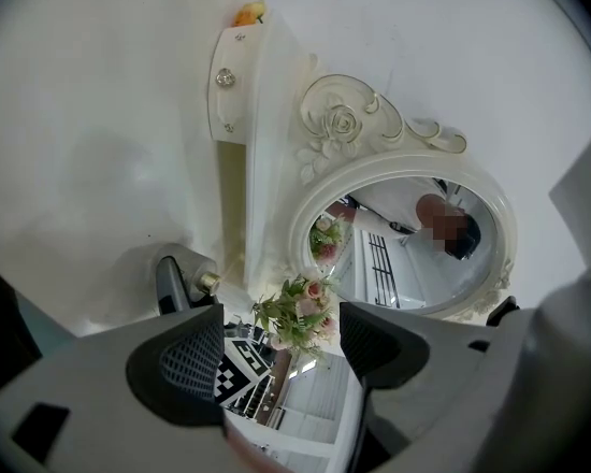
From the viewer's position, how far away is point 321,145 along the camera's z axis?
0.879ft

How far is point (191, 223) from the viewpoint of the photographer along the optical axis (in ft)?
0.782

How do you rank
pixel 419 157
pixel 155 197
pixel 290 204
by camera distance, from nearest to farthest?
1. pixel 155 197
2. pixel 419 157
3. pixel 290 204

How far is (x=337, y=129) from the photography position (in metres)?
0.234

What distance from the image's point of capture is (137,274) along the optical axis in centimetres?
15.5

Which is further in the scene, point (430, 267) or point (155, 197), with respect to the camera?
point (430, 267)

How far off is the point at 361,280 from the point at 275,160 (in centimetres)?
415.8

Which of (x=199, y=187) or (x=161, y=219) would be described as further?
(x=199, y=187)

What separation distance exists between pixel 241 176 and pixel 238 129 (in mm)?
140

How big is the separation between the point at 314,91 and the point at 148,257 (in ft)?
1.177

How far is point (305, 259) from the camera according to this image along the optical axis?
42.7 cm

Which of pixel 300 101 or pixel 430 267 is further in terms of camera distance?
pixel 430 267

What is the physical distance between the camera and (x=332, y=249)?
0.516 metres

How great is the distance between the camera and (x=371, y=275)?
4069 mm

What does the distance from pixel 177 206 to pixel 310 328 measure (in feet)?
1.080

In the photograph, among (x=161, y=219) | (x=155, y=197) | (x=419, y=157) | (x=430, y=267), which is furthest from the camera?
(x=430, y=267)

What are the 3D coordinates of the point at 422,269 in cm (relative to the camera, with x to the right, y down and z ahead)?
(391.1, 103.6, 433.6)

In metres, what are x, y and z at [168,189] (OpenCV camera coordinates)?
(-0.164, -0.060, 0.170)

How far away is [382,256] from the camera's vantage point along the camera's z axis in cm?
481.7

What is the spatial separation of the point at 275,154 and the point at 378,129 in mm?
182

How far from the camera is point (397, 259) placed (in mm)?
4852

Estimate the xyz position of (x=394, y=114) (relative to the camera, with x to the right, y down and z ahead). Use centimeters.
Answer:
(16.7, -19.5, 20.5)

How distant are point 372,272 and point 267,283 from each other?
14.208ft
